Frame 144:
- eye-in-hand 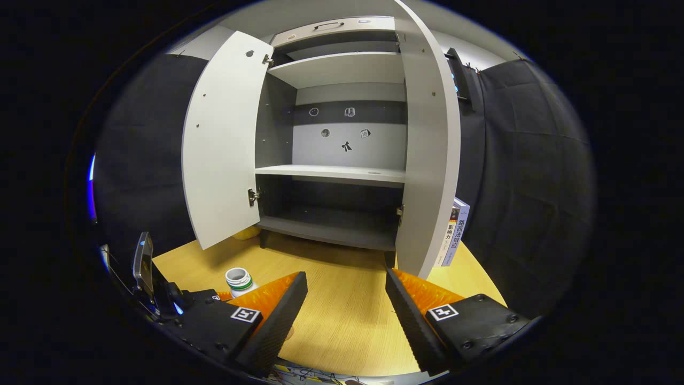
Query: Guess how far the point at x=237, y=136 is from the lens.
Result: 15.8 in or so.
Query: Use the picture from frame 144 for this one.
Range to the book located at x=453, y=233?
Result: Roughly 17.8 in.
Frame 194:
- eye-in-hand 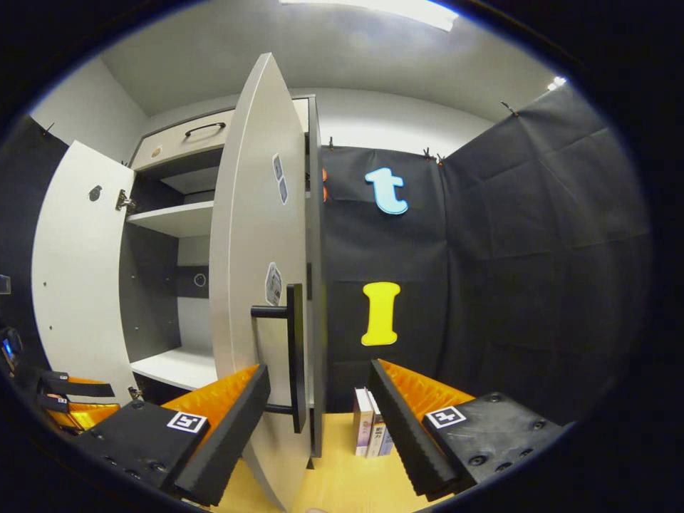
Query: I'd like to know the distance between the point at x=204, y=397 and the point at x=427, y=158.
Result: About 54.8 in.
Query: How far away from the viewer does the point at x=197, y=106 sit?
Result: Looks like 44.4 in.
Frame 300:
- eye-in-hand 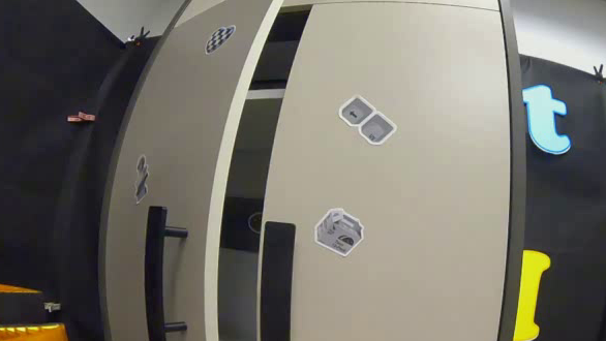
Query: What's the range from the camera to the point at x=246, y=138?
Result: I'd say 24.2 in.
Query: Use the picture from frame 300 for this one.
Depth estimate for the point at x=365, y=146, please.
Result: It's 13.0 in away.
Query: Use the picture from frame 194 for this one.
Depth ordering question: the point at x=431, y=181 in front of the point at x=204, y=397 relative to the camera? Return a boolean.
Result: false
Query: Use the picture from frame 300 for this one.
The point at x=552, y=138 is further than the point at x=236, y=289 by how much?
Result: The point at x=552, y=138 is 7.2 in farther back.
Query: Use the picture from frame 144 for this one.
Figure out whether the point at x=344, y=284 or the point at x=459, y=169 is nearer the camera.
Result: The point at x=344, y=284.
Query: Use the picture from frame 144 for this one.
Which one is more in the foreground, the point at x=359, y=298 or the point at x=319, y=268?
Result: Pretty sure it's the point at x=359, y=298.
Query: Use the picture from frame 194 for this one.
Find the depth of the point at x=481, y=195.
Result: Looks like 33.7 in.
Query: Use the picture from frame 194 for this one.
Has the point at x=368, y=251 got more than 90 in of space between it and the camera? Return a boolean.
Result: false
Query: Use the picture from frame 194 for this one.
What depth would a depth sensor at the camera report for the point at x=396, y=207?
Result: Roughly 40.1 in.
